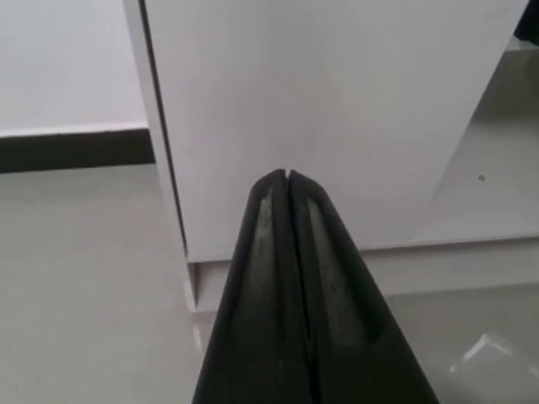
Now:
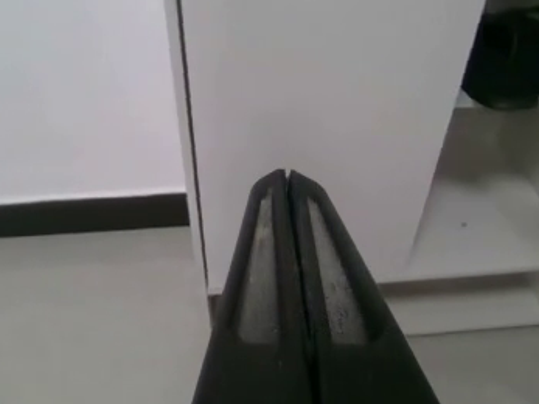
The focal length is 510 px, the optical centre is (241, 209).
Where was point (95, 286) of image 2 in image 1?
[65, 236]
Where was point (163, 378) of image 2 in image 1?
[141, 342]
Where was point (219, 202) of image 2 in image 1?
[196, 170]
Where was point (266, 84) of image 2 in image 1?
[254, 28]
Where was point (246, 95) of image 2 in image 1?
[227, 42]
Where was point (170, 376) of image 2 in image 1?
[148, 340]
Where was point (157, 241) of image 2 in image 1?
[134, 183]
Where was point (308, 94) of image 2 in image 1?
[310, 40]
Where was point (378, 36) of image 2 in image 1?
out of view
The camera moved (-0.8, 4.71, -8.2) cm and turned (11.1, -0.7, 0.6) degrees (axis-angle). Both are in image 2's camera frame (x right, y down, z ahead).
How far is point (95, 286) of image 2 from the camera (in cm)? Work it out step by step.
Match in image 1: (65, 236)
Lens distortion: small
Without the rotation = (65, 236) rotated by (-11.1, 0.7, -0.6) degrees = (68, 339)
Disparity in y = 339 − 286 = 53 px
Pixels from centre = 339 − 209 = 130 px
Depth = (focal length × move down − pixels from centre × move ahead) / disparity = (510 × 4.71 − 130 × (-8.2)) / 53 = (2402.1 − (-1066)) / 53 = 3468.1 / 53 = 65.4 cm
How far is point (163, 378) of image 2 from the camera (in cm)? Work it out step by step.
Match in image 1: (141, 342)
Lens distortion: small
Without the rotation = (141, 342) rotated by (-11.1, 0.7, -0.6) degrees = (142, 455)
Disparity in y = 455 − 378 = 77 px
Pixels from centre = 455 − 209 = 246 px
Depth = (focal length × move down − pixels from centre × move ahead) / disparity = (510 × 4.71 − 246 × (-8.2)) / 77 = (2402.1 − (-2017.2)) / 77 = 4419.3 / 77 = 57.4 cm
